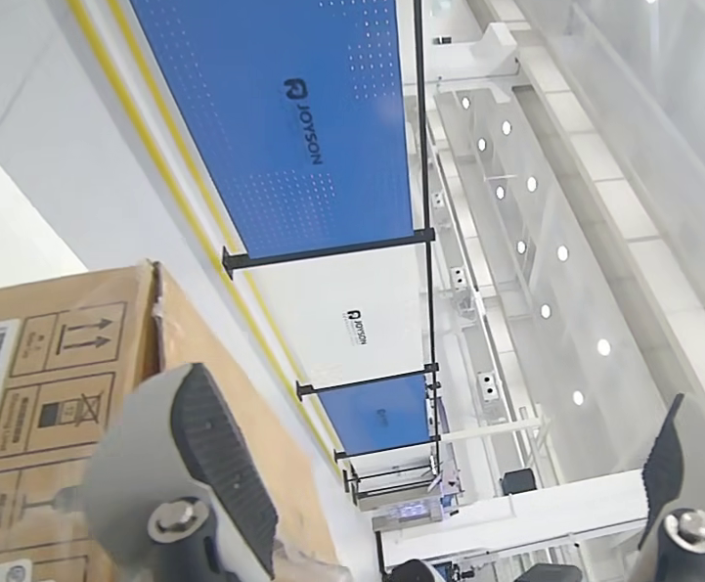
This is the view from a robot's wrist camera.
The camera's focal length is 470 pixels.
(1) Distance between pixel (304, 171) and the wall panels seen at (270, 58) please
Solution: 50 cm.
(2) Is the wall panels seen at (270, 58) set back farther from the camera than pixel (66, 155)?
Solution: Yep.
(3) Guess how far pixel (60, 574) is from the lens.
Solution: 17 cm.
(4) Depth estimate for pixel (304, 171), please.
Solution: 243 cm.
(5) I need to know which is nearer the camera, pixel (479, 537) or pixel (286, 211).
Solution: Pixel (286, 211).
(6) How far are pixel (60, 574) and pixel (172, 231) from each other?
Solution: 214 cm.
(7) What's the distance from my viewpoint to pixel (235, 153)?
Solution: 236 cm.
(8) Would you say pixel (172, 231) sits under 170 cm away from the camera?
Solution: Nope.
